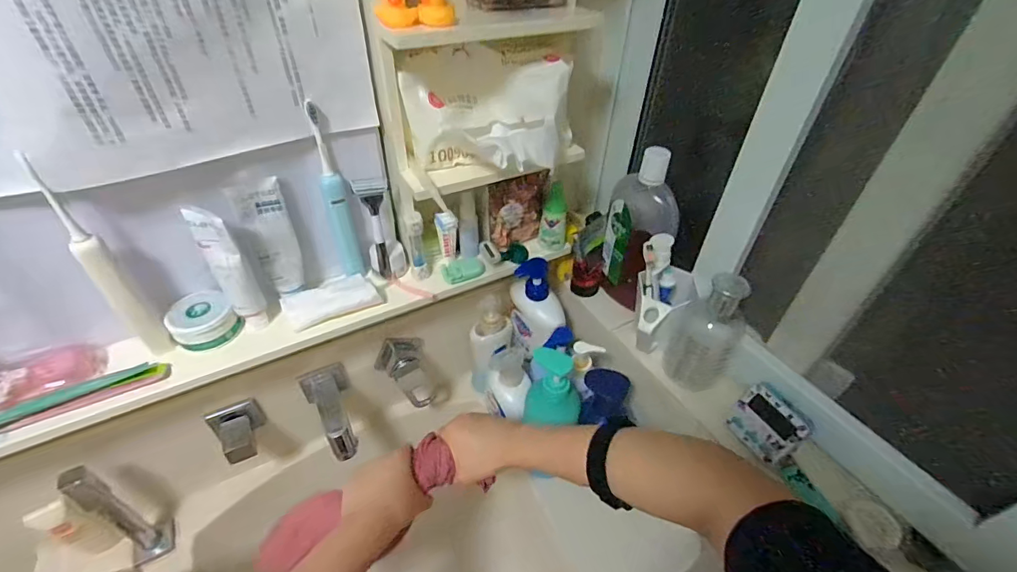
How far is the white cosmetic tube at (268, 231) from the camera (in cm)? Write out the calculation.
Endpoints: (248, 179), (287, 294)
True size ≈ 14.1 cm
Size in pixels = √((287 - 248)² + (294 - 179)²) = 121 px
Focal length ≈ 440 px
Distance from the camera = focal length × true size / size in pixels = 440 × 14.1 / 121 = 51.3 cm
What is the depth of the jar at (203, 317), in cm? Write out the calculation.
Endpoints: (174, 341), (230, 303)
True size ≈ 7.8 cm
Size in pixels = √((230 - 174)² + (341 - 303)²) = 68 px
Distance from the camera = focal length × true size / size in pixels = 440 × 7.8 / 68 = 50.5 cm
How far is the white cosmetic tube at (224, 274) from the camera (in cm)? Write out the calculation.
Endpoints: (192, 205), (262, 328)
True size ≈ 15.8 cm
Size in pixels = √((262 - 192)² + (328 - 205)²) = 142 px
Distance from the camera = focal length × true size / size in pixels = 440 × 15.8 / 142 = 49.0 cm
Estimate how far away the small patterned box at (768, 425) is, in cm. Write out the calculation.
Endpoints: (740, 397), (794, 451)
True size ≈ 9.0 cm
Size in pixels = √((794 - 740)² + (451 - 397)²) = 76 px
Distance from the camera = focal length × true size / size in pixels = 440 × 9.0 / 76 = 52.1 cm
